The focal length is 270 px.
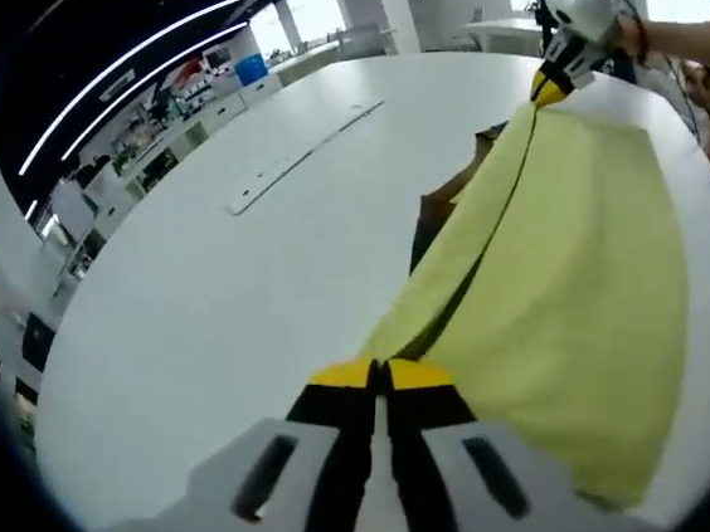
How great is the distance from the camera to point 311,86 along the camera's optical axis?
64.2 centimetres

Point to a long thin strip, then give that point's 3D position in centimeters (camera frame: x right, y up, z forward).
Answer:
[296, 159], at (-7.8, 13.8, 32.1)

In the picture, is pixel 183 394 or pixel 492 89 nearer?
pixel 183 394

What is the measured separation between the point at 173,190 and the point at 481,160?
0.607 meters

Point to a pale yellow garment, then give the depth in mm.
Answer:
[567,268], 118 mm

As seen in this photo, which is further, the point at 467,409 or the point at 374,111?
the point at 374,111

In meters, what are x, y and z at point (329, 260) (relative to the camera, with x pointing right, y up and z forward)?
(-0.019, 0.004, 0.194)

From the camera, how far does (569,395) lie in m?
0.083

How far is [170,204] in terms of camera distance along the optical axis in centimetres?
43.1

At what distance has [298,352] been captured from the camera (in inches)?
6.16

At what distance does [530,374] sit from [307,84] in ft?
2.891

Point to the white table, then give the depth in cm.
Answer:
[214, 306], 20.7 cm

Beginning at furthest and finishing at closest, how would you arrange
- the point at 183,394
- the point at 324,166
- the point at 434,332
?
the point at 324,166 > the point at 183,394 > the point at 434,332

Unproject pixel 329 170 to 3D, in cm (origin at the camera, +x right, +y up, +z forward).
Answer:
(-2.9, 10.4, 27.6)

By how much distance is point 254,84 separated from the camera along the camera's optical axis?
174.4cm

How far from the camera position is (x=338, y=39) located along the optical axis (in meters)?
2.023

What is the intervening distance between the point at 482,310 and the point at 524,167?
13.9cm

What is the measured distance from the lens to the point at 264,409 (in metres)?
0.139

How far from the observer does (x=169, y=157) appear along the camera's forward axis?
3.518 metres

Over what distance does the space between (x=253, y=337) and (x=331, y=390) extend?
4.11 inches
